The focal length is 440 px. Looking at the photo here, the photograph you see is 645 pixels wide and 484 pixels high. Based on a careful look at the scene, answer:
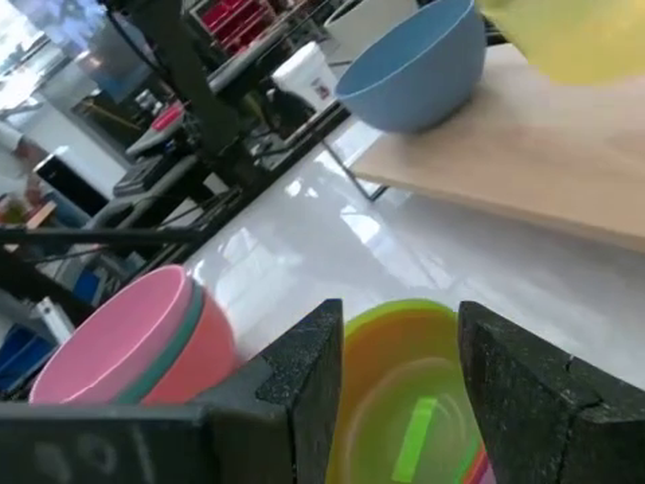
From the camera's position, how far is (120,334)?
1.394 feet

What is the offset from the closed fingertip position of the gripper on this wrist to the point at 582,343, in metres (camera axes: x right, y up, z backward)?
(0.115, -0.034, -0.106)

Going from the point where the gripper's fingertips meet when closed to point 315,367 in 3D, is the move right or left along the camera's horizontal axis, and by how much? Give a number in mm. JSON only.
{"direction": "left", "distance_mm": 21}

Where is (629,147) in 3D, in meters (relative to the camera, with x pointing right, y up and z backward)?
(0.169, 0.052, -0.224)

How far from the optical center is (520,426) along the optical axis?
6.8cm

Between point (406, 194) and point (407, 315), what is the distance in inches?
8.72

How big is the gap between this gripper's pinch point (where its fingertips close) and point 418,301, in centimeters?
14.0

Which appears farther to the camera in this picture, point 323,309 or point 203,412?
point 323,309

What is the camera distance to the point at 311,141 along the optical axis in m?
0.755

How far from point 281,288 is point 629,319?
1.108 feet

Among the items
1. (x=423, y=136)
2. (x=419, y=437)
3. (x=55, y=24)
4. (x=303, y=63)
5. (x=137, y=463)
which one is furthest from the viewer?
(x=303, y=63)

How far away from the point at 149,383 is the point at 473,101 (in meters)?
0.356

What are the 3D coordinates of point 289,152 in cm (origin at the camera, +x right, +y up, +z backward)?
(-5.5, 15.3, -75.6)

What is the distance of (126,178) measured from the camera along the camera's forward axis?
1.382m

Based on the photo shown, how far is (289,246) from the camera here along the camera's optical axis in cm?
54.1

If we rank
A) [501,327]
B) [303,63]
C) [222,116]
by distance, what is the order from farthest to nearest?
[303,63]
[222,116]
[501,327]

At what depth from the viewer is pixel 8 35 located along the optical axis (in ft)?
14.594

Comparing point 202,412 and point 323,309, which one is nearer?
point 202,412

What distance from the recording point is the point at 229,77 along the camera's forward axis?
112.0 centimetres

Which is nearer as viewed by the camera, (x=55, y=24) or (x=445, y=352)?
(x=445, y=352)

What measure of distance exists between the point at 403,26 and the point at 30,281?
65.2 centimetres

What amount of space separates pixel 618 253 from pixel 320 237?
0.320 metres

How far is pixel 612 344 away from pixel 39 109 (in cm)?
554.8

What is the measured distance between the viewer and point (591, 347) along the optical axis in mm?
209

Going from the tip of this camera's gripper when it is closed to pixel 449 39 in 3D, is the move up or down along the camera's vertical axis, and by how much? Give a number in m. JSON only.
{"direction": "up", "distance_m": 0.174}

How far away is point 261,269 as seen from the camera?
0.546 meters

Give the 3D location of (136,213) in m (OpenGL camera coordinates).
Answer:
(-0.423, 0.066, -1.033)
